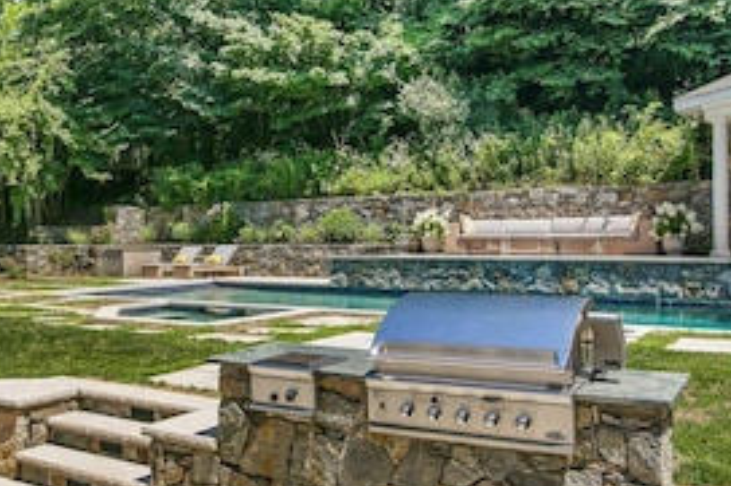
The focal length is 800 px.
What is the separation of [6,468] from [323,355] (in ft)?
7.63

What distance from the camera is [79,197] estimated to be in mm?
21981

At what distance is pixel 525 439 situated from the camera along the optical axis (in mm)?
3027

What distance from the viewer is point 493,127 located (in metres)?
17.2

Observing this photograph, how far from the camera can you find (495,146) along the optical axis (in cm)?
1563

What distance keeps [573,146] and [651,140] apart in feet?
4.25

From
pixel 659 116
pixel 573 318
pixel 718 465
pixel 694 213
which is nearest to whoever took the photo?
pixel 573 318

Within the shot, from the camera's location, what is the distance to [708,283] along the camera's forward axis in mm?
11629

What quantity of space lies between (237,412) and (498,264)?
931 centimetres

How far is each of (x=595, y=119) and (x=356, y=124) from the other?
4952mm

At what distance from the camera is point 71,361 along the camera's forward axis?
20.5 ft

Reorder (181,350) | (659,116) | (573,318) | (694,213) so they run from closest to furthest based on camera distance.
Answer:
1. (573,318)
2. (181,350)
3. (694,213)
4. (659,116)

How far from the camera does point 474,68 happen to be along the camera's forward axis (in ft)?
60.7

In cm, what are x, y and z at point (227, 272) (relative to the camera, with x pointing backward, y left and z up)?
(-1541, 274, -57)

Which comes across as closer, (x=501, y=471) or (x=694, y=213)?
(x=501, y=471)

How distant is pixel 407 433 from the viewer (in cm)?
324

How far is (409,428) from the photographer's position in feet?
10.6

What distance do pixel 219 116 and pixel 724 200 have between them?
10817mm

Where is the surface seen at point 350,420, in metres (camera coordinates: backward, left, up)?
(-3.42, 0.08, -0.74)

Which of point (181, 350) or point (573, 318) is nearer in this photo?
point (573, 318)

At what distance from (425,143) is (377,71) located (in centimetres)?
188

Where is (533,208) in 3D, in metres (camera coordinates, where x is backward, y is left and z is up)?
(-14.77, -2.85, 0.63)

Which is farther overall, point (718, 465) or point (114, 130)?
point (114, 130)
